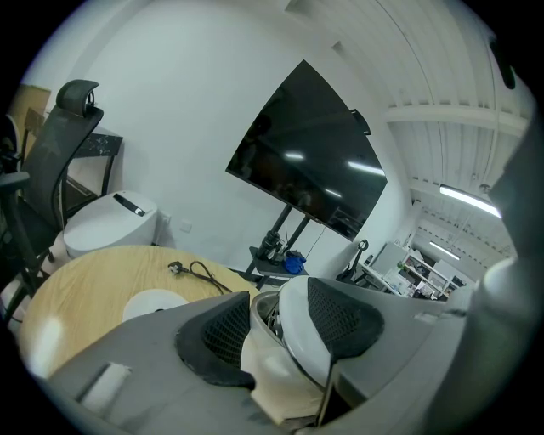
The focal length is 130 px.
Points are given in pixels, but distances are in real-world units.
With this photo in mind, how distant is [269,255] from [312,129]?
2.424ft

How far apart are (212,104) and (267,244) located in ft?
3.327

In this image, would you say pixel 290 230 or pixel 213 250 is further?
pixel 290 230

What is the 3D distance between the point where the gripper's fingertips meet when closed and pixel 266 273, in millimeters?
644

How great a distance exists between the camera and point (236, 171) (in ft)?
1.688

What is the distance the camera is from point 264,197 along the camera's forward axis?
3.468ft

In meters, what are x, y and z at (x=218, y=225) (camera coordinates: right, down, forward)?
(-0.460, 0.058, 1.018)

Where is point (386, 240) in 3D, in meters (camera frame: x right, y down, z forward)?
(2.314, 0.443, 2.140)

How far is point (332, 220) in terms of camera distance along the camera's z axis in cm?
87.7

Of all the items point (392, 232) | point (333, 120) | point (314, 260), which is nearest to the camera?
point (333, 120)

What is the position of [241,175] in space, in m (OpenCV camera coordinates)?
(-0.140, -0.187, 0.531)

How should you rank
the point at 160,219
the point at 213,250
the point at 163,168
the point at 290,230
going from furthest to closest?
the point at 290,230 > the point at 213,250 > the point at 160,219 > the point at 163,168

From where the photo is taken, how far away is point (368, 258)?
2114mm

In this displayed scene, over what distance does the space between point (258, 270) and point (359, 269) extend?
222.3 cm

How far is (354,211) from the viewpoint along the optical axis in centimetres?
92.9

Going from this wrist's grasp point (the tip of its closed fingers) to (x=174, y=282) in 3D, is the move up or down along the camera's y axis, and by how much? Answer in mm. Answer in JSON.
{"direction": "down", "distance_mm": 101}

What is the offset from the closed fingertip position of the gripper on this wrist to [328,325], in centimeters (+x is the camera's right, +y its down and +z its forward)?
(3.0, 2.2, -3.9)

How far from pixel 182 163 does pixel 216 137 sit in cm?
30.3

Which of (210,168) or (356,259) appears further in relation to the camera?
(356,259)

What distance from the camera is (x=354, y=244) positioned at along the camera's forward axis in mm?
1761

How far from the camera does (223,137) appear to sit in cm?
78.2

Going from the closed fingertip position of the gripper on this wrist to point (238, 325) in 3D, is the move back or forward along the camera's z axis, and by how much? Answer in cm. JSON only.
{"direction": "back", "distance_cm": 3.7}

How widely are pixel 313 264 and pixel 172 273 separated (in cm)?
162.4

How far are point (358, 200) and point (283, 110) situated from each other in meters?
0.830

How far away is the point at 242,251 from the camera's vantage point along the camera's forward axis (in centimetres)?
118.5

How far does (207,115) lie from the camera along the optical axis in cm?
68.1

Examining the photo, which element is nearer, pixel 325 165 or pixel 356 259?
pixel 325 165
